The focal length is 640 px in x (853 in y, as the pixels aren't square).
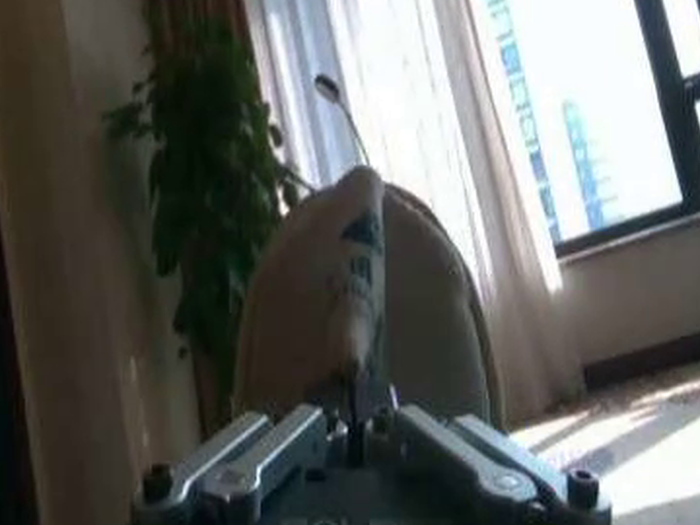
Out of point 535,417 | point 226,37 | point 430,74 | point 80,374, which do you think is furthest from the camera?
point 430,74

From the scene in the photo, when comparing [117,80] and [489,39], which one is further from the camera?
[489,39]

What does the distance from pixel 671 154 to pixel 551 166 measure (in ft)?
1.885

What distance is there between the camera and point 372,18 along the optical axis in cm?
322.5

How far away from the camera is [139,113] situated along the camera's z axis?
2.525 m

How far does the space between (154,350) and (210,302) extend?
349 millimetres

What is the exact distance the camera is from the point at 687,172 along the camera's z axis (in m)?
3.119

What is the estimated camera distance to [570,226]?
318.0 centimetres

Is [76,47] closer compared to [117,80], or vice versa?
[76,47]

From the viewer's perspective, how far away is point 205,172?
2543 mm

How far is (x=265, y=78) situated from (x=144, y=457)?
159.8cm

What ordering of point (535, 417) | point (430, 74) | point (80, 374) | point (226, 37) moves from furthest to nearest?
point (430, 74)
point (535, 417)
point (226, 37)
point (80, 374)

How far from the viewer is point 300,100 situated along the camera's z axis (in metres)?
3.281

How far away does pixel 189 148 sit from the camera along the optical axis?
2587 millimetres

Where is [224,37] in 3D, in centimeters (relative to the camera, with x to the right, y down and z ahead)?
(-54.3, -73.0, 265.1)

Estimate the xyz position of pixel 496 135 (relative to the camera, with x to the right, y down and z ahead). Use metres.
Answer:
(0.699, -0.464, 3.036)

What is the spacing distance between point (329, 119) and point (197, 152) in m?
0.890

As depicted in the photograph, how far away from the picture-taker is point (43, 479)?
7.949 feet

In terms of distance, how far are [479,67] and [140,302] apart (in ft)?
5.861

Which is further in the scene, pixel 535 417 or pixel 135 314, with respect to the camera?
pixel 535 417

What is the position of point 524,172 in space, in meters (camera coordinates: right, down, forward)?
(0.822, -0.329, 3.030)

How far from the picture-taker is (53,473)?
242.2cm

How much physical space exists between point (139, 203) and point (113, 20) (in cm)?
70.4
